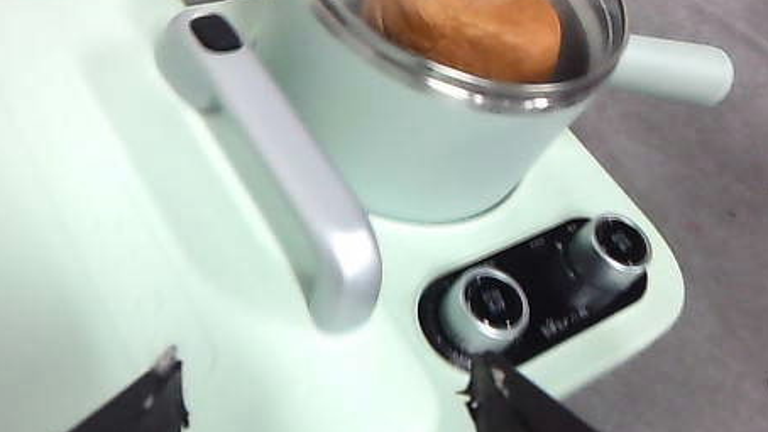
Looking at the image, does the orange-brown potato @ 467,14 sit to the right of the end effector? Format: JSON
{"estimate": true}

In the wrist-mounted camera's picture, how far above or below the tool's aim does the orange-brown potato @ 467,14 appear, in cm? Format: JSON Positive means down.
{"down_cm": -2.8}

How much more forward travel do the fingers need to be level with the orange-brown potato @ 467,14, in cm? Format: JSON
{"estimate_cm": 23.1}

